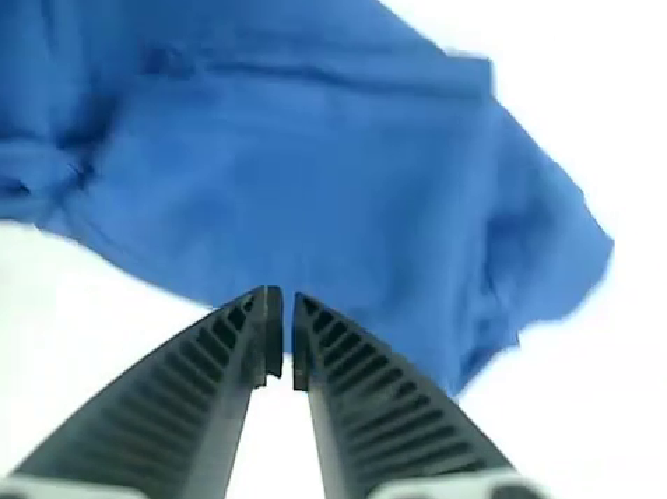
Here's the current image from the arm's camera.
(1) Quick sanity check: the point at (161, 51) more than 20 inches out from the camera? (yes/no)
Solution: no
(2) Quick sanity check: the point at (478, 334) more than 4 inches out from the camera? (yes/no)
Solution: yes
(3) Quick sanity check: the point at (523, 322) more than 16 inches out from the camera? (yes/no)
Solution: no
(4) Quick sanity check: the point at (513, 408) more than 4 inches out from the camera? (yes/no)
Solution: yes
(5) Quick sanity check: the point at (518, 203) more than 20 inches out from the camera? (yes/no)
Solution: no
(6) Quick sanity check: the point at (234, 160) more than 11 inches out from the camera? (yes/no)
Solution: no
